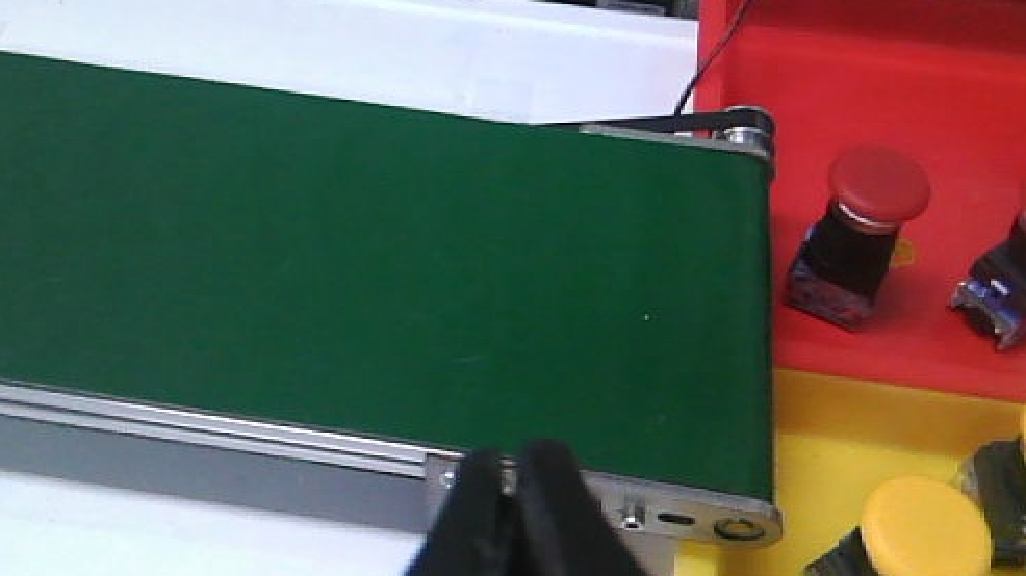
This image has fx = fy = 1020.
**To slide the red button at x=879, y=184 away from the centre of the photo, which side of it should you push on, left or right?
a: left
b: right**
a

**When adding a border on one side to centre the red button at x=879, y=184, which side is left without a border, right or left?
a: right
b: left**
b

**Scrolling through this picture from its upper end, which of the red button at x=879, y=184 or the yellow button at x=925, y=533 do you come across first?
a: the yellow button
b: the red button**
b

